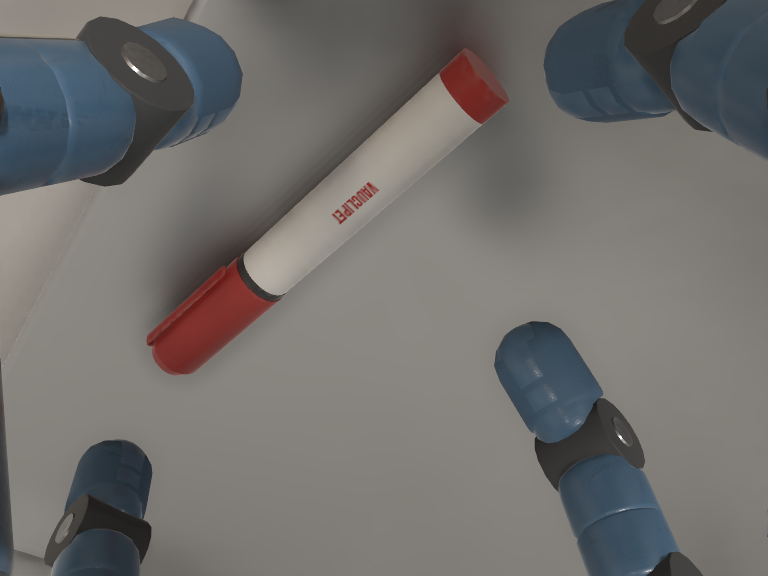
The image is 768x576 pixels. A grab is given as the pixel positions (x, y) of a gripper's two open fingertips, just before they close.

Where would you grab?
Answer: [[255, 183], [354, 263]]

